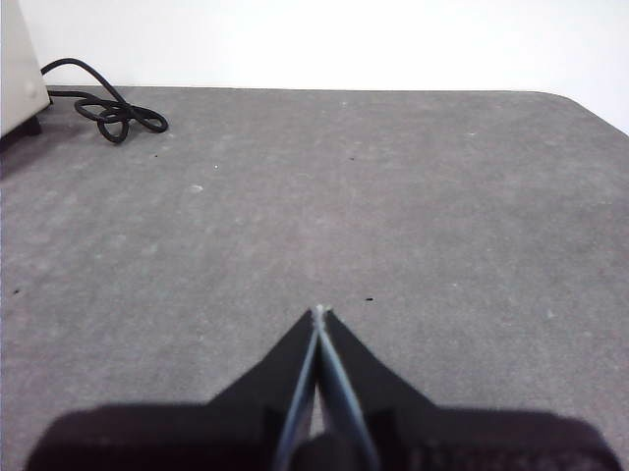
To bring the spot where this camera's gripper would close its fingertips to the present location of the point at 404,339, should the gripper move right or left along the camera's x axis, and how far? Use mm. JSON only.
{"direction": "right", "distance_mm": 53}

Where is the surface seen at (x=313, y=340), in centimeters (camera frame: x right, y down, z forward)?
(-0.2, 2.6, 10.7)

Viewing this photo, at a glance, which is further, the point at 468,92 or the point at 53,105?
the point at 468,92

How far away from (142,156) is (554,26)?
2.121ft

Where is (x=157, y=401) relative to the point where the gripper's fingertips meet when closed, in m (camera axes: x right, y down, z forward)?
(-0.090, 0.066, 0.110)

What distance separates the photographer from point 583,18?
68.6cm

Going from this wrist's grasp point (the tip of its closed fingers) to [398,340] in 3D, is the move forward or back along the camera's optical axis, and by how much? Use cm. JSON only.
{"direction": "forward", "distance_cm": 15.0}

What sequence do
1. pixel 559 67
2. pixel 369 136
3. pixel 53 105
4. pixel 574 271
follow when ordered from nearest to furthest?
1. pixel 574 271
2. pixel 369 136
3. pixel 53 105
4. pixel 559 67

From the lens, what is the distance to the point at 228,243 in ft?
1.206

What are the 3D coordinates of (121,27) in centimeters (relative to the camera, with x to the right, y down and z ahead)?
(-31.1, -32.1, 69.0)

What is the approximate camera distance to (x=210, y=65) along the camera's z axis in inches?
28.64

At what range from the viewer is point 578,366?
271mm

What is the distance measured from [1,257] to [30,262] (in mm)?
26

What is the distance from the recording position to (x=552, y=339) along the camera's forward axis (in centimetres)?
28.9

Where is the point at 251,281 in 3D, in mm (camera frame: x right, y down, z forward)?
(-53, 35, 328)

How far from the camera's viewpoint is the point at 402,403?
80 millimetres

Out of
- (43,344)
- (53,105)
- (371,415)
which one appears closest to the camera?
(371,415)

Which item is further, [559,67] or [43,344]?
[559,67]

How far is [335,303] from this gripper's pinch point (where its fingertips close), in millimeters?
180

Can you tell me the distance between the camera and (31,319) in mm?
290

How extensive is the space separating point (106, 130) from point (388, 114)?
0.377 meters

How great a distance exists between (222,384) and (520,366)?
0.178 metres

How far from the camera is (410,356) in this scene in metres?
0.273

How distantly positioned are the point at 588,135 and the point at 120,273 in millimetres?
591

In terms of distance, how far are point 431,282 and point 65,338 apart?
0.824 ft

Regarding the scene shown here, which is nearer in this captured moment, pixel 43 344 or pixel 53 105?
pixel 43 344

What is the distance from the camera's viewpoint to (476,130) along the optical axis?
59.9 cm
